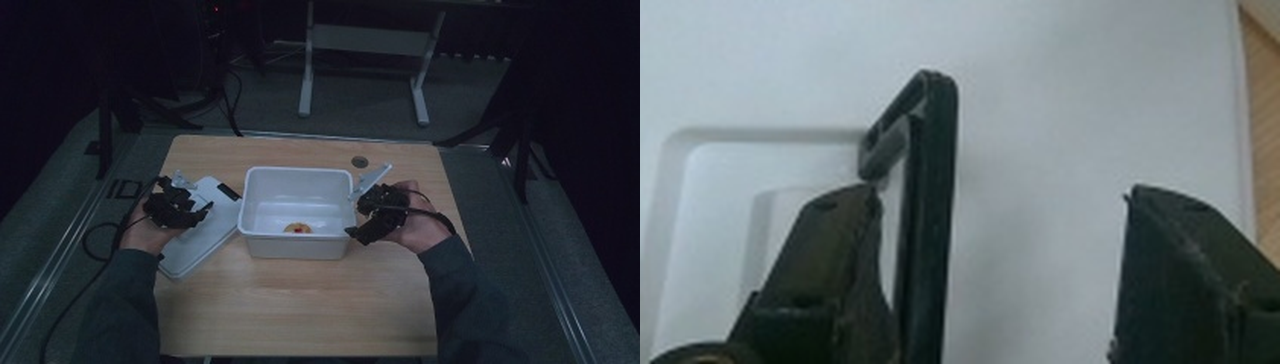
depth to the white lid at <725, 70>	19.6 cm
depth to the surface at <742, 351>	7.4 cm
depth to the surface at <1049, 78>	18.9 cm
